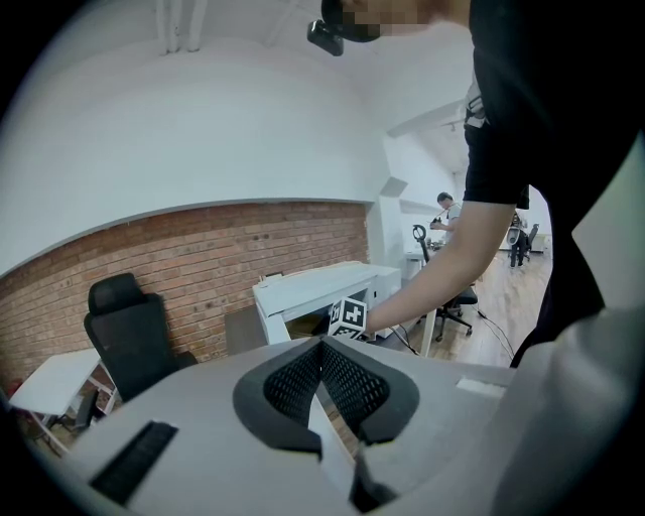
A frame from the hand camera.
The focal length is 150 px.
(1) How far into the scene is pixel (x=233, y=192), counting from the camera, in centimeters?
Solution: Pixel (x=233, y=192) sits about 71.3cm away.
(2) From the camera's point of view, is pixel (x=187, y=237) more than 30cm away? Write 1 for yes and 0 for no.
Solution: 1
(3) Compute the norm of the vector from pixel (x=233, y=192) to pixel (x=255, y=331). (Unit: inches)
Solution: I get 28.4in.
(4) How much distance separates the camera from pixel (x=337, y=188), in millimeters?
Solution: Around 1137mm.
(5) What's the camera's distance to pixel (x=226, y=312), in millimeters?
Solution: Estimated at 835mm.
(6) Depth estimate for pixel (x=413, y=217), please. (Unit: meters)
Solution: 2.224m or so.
